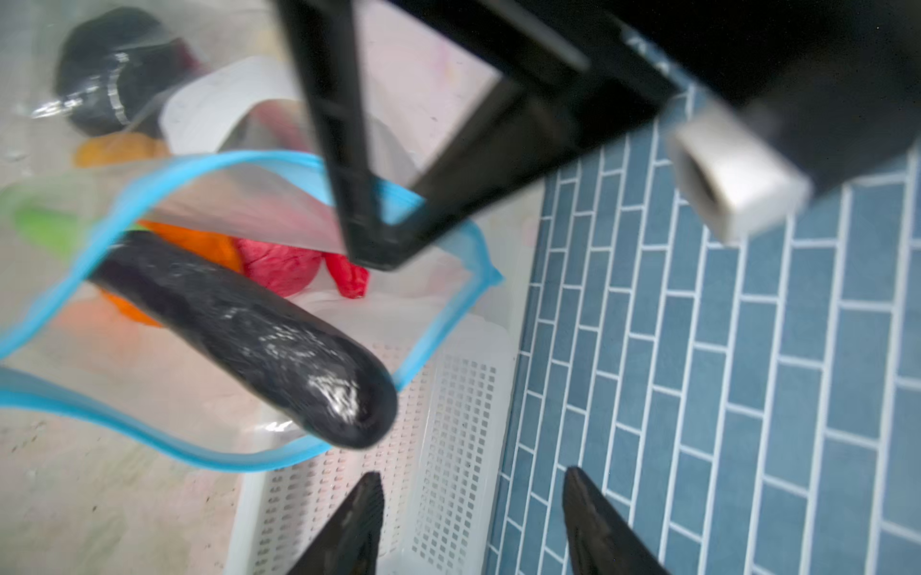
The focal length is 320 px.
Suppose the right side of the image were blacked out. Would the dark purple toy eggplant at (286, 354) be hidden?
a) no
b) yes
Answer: a
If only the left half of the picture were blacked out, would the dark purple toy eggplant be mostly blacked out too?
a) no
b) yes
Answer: b
